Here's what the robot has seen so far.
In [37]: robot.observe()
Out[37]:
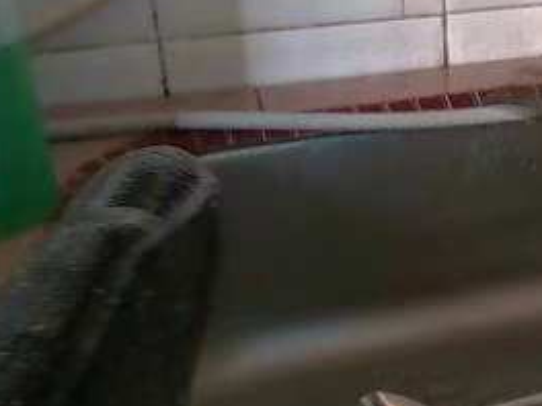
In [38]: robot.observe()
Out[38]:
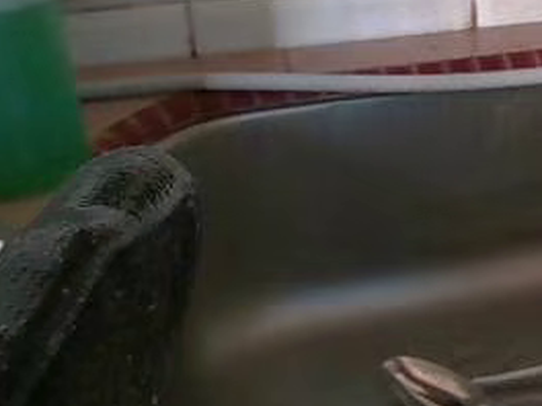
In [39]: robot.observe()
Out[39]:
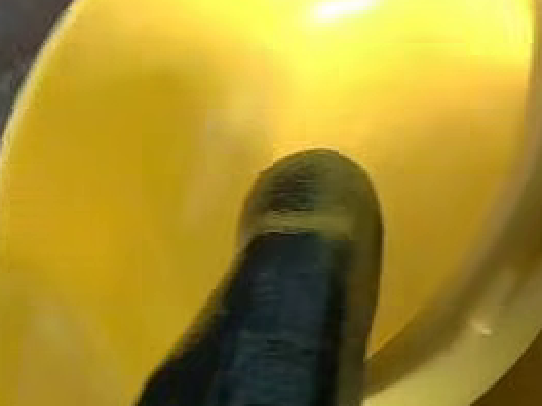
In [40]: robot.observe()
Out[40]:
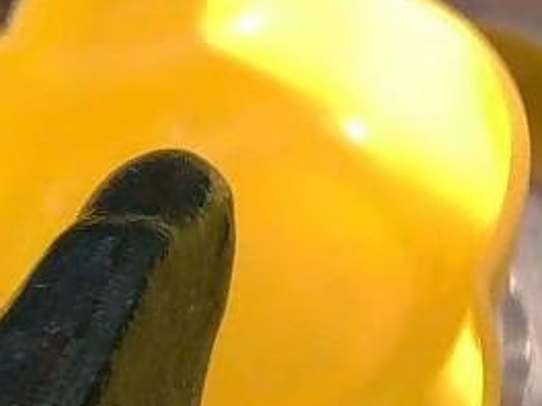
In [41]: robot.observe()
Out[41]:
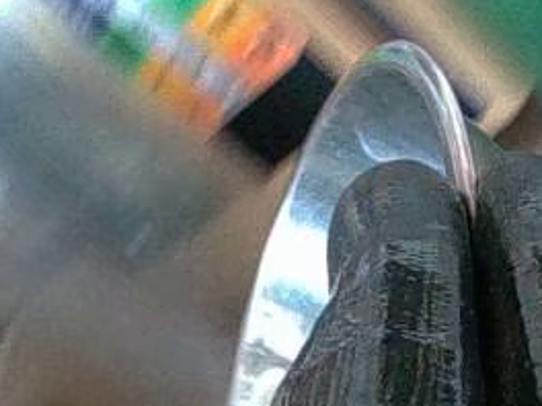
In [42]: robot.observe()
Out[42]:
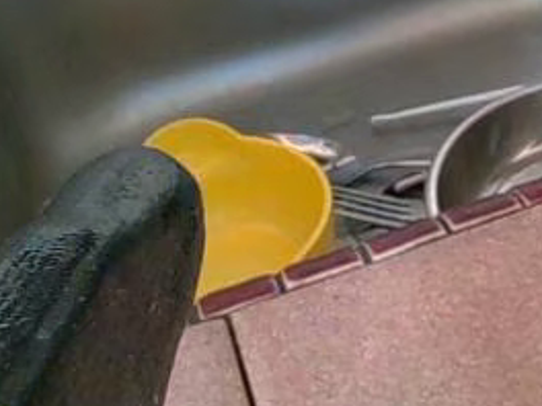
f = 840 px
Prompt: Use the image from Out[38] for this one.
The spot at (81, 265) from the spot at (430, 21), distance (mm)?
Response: approx. 506 millimeters

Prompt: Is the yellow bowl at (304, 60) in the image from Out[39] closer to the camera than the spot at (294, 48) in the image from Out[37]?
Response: yes

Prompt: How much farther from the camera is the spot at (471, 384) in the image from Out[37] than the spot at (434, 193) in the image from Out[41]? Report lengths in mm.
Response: 401 millimeters

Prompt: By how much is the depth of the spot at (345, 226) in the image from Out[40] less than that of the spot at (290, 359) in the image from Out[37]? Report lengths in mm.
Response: 323 millimeters

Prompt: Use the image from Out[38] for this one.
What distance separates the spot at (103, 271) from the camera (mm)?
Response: approx. 74 millimeters

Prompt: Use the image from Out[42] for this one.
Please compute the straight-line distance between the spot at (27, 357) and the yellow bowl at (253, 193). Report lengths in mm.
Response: approx. 336 millimeters

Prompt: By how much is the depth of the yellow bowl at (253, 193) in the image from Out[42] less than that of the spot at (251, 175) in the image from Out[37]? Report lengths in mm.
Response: 75 millimeters

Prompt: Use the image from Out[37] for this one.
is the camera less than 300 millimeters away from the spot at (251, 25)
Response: no

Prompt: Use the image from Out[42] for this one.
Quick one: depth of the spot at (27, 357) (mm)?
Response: approx. 67 millimeters

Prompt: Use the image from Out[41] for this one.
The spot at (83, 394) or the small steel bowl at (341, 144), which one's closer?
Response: the small steel bowl at (341, 144)

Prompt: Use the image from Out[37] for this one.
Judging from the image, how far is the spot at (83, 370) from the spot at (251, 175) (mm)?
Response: approx. 412 millimeters

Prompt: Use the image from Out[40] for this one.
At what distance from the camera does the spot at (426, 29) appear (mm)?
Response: approx. 162 millimeters

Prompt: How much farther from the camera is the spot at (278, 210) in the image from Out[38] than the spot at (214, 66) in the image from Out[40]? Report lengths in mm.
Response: 295 millimeters

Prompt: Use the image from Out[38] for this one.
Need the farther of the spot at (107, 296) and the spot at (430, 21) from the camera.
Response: the spot at (430, 21)

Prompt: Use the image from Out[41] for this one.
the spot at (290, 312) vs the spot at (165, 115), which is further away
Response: the spot at (165, 115)

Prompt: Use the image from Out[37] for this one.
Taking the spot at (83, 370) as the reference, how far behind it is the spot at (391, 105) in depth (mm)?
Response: approx. 427 millimeters

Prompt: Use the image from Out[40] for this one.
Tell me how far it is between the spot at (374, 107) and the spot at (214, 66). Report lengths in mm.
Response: approx. 38 millimeters

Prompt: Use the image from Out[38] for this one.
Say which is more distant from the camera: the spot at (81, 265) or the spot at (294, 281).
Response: the spot at (294, 281)

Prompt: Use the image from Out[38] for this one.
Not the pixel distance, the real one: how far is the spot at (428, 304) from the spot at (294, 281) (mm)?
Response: approx. 86 millimeters

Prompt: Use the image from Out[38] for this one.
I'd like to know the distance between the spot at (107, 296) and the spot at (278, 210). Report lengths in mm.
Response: approx. 410 millimeters

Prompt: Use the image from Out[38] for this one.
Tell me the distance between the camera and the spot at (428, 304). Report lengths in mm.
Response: approx. 515 millimeters

